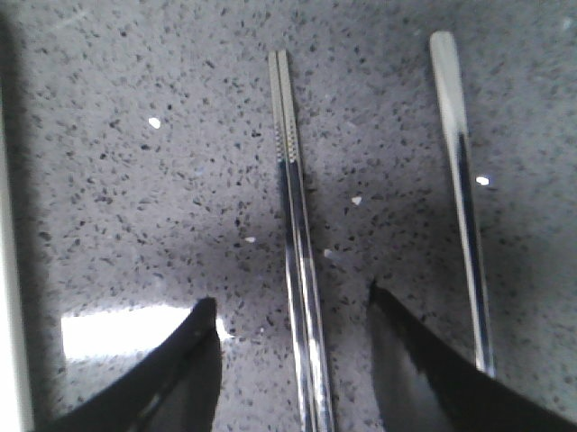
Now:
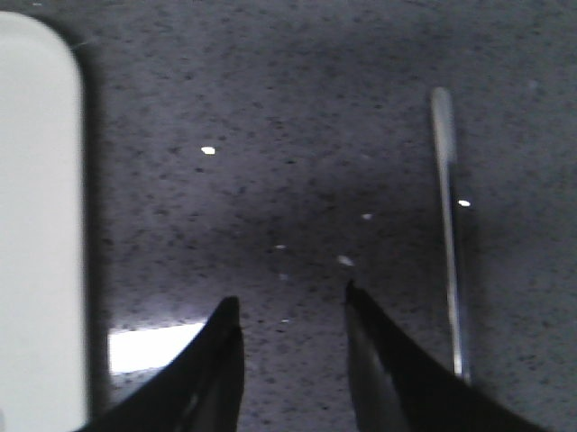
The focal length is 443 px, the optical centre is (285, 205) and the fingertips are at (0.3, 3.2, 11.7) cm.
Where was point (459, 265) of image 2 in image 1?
[480, 261]
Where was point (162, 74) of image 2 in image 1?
[93, 31]
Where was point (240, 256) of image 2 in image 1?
[201, 251]
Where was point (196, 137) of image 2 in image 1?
[138, 106]
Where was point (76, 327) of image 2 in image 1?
[10, 337]
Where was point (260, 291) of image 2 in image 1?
[228, 293]
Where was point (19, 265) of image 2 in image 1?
out of view
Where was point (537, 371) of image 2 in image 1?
out of view
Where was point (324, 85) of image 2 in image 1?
[291, 36]
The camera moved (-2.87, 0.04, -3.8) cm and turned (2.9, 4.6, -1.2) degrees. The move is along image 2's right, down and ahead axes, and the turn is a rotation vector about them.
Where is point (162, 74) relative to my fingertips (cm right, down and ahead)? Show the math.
Same point in image 1: (93, 31)
Lens distortion: small
With the camera's turn undone = (93, 31) rotated by (-2.9, -4.6, 1.2) degrees = (57, 46)
Shift in x = 57 − 162 = -105 px
Pixels from centre = 57 − 285 = -228 px
Depth = (focal length × move right − pixels from centre × move ahead) / shift = (443 × (-2.87) − (-228) × (-3.8)) / (-105) = (-1271.41 − 866.4) / (-105) = -2137.81 / (-105) = 20.4 cm
Right of the camera = (x − centre x) × depth / focal length = (162 − 285) × 20.4 / 443 = -5.7 cm
Down from the camera = (y − centre y) × depth / focal length = (74 − 205) × 20.4 / 443 = -6.0 cm
From the fingertips = (right, down, depth) − fingertips = (-5.7, -6.0, 20.4) − (0.3, 3.2, 11.7) = (-6.0, -9.2, 8.7) cm
Would closing now pinch that exact spot? no
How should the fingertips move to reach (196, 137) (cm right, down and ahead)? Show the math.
Same point in image 1: (138, 106)
Lens distortion: small
With the camera's turn undone = (138, 106) rotated by (-2.9, -4.6, 1.2) degrees = (101, 123)
Shift in x = 101 − 196 = -95 px
Pixels from centre = 101 − 285 = -184 px
Depth = (focal length × move right − pixels from centre × move ahead) / shift = (443 × (-2.87) − (-184) × (-3.8)) / (-95) = (-1271.41 − 699.2) / (-95) = -1970.61 / (-95) = 20.7 cm
Right of the camera = (x − centre x) × depth / focal length = (196 − 285) × 20.7 / 443 = -4.2 cm
Down from the camera = (y − centre y) × depth / focal length = (137 − 205) × 20.7 / 443 = -3.2 cm
From the fingertips = (right, down, depth) − fingertips = (-4.2, -3.2, 20.7) − (0.3, 3.2, 11.7) = (-4.5, -6.4, 9.0) cm
Would closing now pinch that exact spot? no
